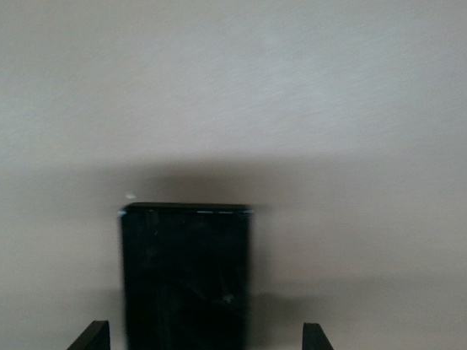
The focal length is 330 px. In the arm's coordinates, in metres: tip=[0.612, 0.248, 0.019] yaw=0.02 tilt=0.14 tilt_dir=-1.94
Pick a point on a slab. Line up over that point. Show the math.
Slab: at (187, 270)
Going straight down, the gripper lands at: (209, 318)
Offset right in the image ~ -0.009 m
Offset up in the image ~ 0.027 m
Image right, in the arm's axes = (cos(yaw), sin(yaw)) = (cos(0.02), sin(0.02)) = (1.000, 0.020)
Image up, in the arm's axes = (-sin(yaw), cos(yaw)) = (-0.020, 1.000)
Move = offset right * image right + offset up * image up = -0.009 * (1.000, 0.020) + 0.027 * (-0.020, 1.000) = (-0.010, 0.027) m
New position = tip + move = (0.612, 0.248) + (-0.010, 0.027) = (0.602, 0.275) m
Length of the move = sqrt((-0.010)**2 + 0.027**2) = 0.029 m
Lined up before moving (within 0.02 m)? 0.029 >= 0.02, so no
